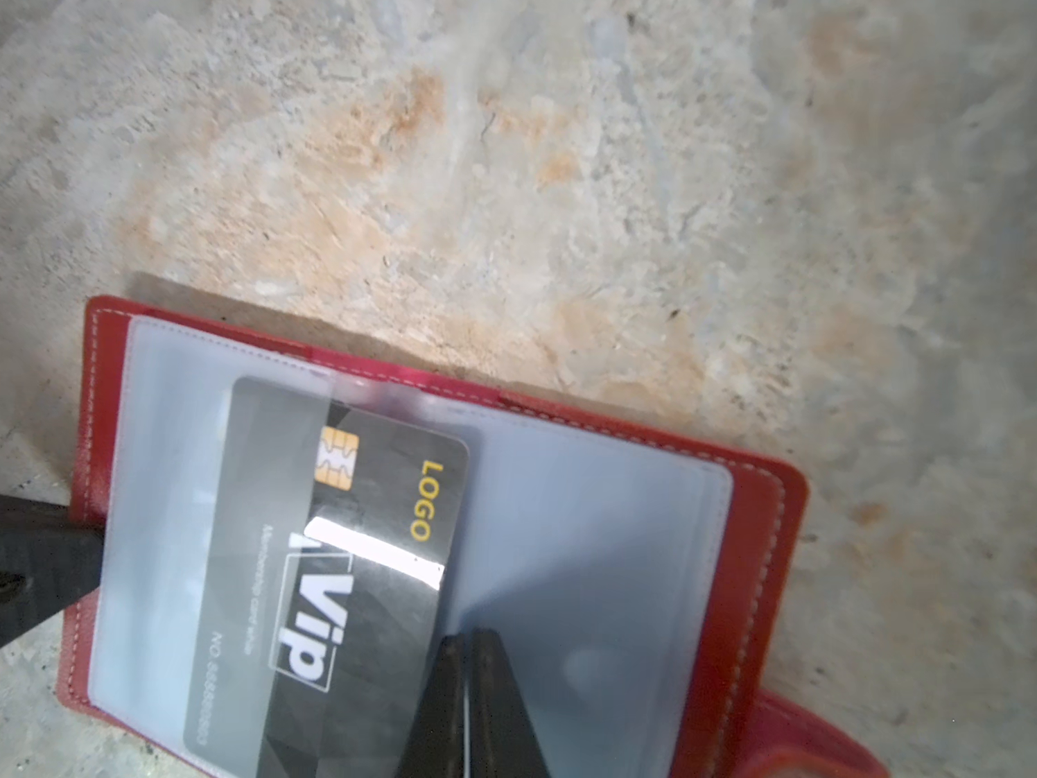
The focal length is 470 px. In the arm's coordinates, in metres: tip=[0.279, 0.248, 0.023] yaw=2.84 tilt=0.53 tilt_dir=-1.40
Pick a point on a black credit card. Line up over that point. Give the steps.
Black credit card: at (374, 522)
Where the gripper would land: (474, 637)
Error right in the picture ≈ -0.019 m
Error up in the picture ≈ 0.025 m
Picture right, in the arm's axes = (cos(yaw), sin(yaw)) = (cos(2.84), sin(2.84)) = (-0.955, 0.297)
Picture up, in the arm's axes = (-sin(yaw), cos(yaw)) = (-0.297, -0.955)
Move = error right · picture right + error up · picture up = -0.019 · (-0.955, 0.297) + 0.025 · (-0.297, -0.955) = (0.011, -0.030) m
Goal = tip + move = (0.279, 0.248) + (0.011, -0.030) = (0.290, 0.218) m
Length of the move = √(0.011² + (-0.030)²) = 0.032 m
Lined up already (within 0.02 m)? 0.032 ≥ 0.02, so no
